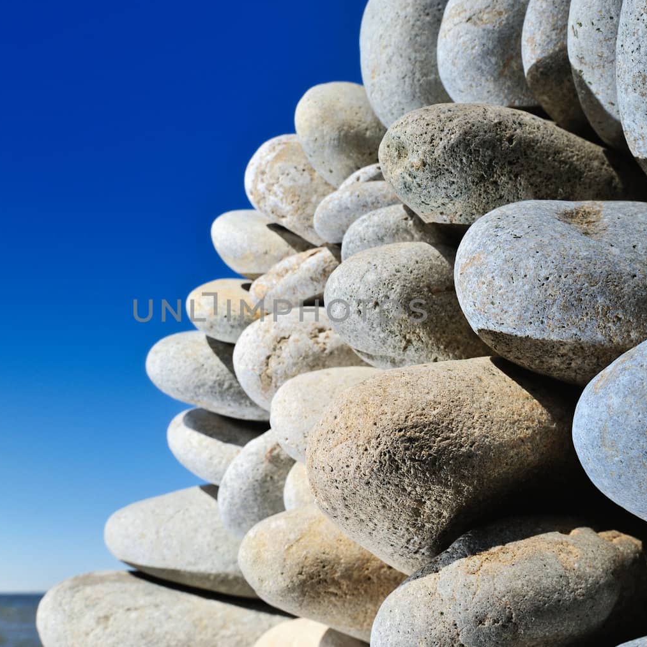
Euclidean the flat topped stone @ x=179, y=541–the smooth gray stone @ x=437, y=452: 30 centimetres
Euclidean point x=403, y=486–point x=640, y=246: 12 centimetres
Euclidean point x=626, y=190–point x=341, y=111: 19 centimetres
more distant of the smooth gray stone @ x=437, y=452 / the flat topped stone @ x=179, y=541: the flat topped stone
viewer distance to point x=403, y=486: 43 centimetres
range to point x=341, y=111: 63 centimetres
